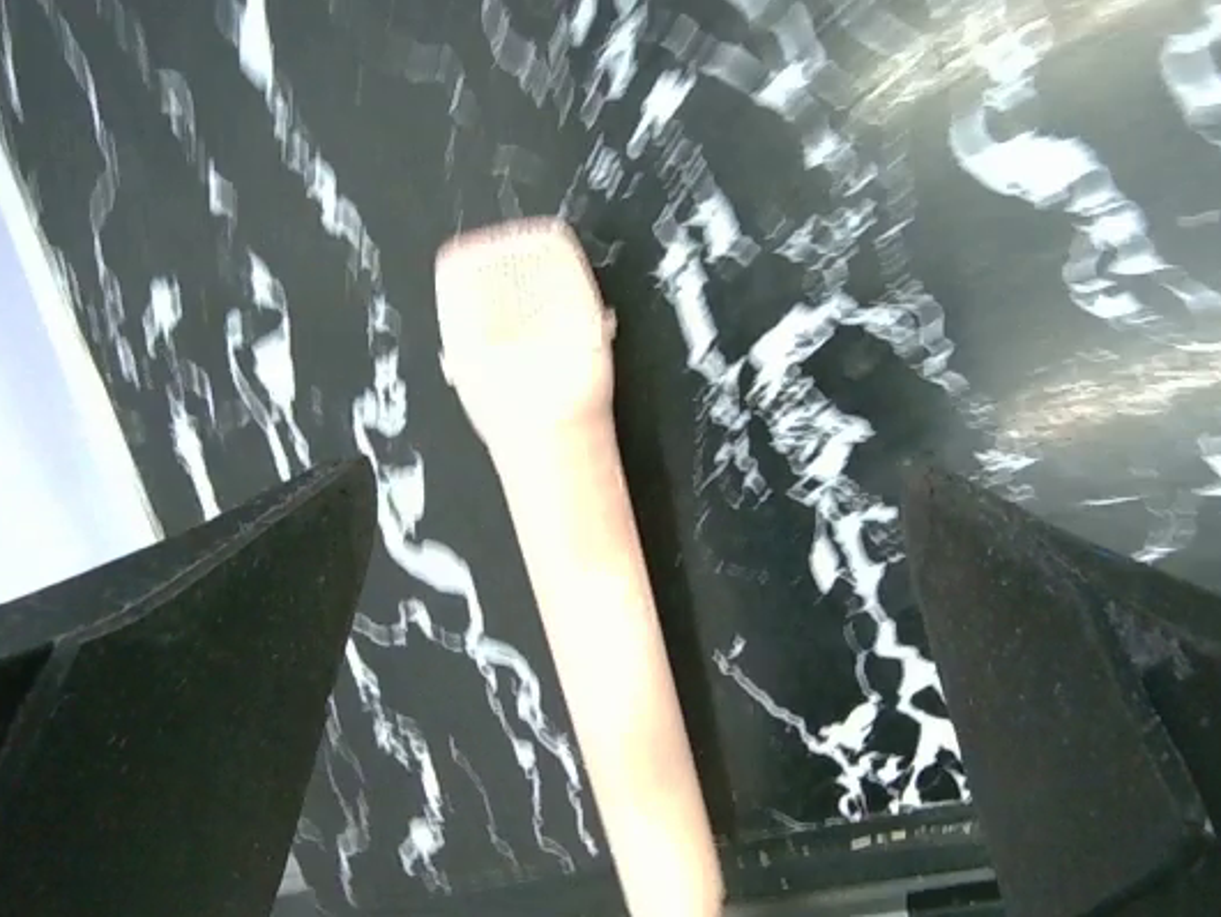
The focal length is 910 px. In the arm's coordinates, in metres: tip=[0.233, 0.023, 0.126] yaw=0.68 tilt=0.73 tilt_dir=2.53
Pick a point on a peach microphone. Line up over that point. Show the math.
Peach microphone: at (563, 503)
Spot straight below the gripper: (741, 360)
Offset right in the picture ≈ -0.045 m
Offset up in the picture ≈ -0.036 m
Picture right, in the arm's axes = (cos(yaw), sin(yaw)) = (cos(0.68), sin(0.68)) = (0.778, 0.629)
Picture up, in the arm's axes = (-sin(yaw), cos(yaw)) = (-0.629, 0.778)
Move = offset right * picture right + offset up * picture up = -0.045 * (0.778, 0.629) + (-0.036) * (-0.629, 0.778) = (-0.012, -0.056) m
New position = tip + move = (0.233, 0.023) + (-0.012, -0.056) = (0.221, -0.033) m
Length of the move = sqrt((-0.012)^2 + (-0.056)^2) = 0.057 m
Lined up before moving (within 0.02 m)? 0.057 >= 0.02, so no
